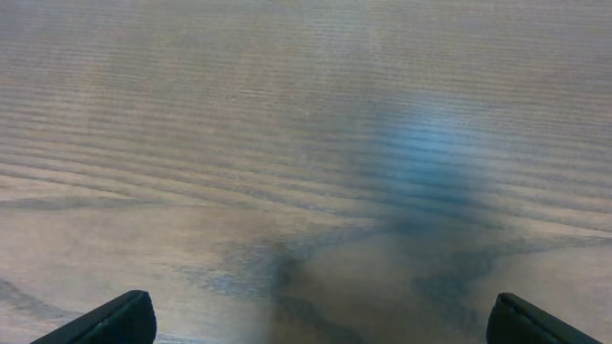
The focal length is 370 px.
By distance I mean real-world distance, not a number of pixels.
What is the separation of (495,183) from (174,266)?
18.0 centimetres

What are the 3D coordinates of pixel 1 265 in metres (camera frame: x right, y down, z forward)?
(-0.164, 0.051, 0.199)

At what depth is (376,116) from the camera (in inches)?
8.86

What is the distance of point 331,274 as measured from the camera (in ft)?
0.60

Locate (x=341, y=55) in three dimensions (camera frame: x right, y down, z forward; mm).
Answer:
(24, -79, 249)

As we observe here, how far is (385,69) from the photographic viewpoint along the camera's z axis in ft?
0.79

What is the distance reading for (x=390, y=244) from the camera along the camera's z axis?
0.619ft

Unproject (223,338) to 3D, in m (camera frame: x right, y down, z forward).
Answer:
(-0.040, 0.080, 0.174)

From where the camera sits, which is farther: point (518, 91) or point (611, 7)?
point (611, 7)

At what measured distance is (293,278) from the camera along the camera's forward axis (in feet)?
0.61

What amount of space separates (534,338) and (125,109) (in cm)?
24.8

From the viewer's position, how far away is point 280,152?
219mm

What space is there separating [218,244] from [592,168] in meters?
0.21

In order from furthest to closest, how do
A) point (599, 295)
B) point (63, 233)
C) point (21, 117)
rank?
1. point (21, 117)
2. point (63, 233)
3. point (599, 295)

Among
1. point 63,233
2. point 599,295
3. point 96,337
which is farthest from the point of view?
point 63,233

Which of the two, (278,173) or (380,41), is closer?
(278,173)

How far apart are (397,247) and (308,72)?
129mm

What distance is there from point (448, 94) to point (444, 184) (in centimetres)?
6.3

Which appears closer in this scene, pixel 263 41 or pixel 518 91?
pixel 518 91

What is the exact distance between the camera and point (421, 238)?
18.9 centimetres

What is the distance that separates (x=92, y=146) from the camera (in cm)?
23.1

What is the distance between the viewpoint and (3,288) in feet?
0.64

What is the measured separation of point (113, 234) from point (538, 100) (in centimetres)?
26.3
